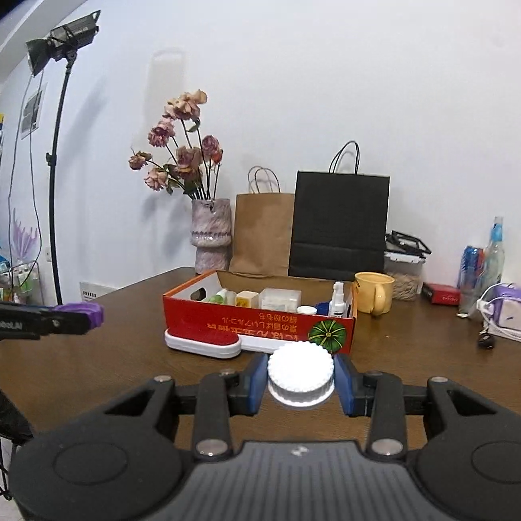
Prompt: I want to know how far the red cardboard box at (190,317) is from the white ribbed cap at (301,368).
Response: Approximately 41 cm.

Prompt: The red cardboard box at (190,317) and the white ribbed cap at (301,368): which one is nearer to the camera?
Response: The white ribbed cap.

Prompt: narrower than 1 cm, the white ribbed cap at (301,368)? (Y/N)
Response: N.

